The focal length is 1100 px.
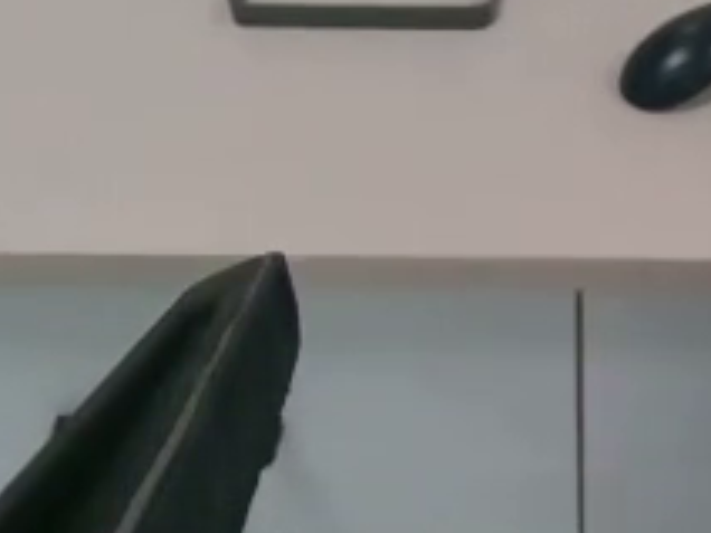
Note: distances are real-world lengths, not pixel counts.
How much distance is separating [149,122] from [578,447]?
230 mm

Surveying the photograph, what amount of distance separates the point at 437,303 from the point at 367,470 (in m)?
0.137

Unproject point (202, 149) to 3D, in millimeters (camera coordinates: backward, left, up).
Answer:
(-453, 56, 44)

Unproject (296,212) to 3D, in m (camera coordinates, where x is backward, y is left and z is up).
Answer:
(-0.421, 0.020, 0.019)

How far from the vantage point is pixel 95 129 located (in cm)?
47.2

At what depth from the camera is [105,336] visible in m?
0.471

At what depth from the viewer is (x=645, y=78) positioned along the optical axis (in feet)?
1.413

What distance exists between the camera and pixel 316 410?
0.497 metres

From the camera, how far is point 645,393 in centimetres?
46.0

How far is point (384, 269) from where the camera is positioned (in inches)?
15.86

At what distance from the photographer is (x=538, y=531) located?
0.566 meters

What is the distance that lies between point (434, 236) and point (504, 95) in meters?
0.084

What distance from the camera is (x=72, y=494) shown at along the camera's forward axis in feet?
0.319

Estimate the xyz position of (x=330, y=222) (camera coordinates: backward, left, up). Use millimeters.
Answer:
(-414, 8, 15)

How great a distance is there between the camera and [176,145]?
1.499 ft

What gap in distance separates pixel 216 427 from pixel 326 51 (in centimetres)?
39.2

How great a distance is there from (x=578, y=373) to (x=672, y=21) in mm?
150
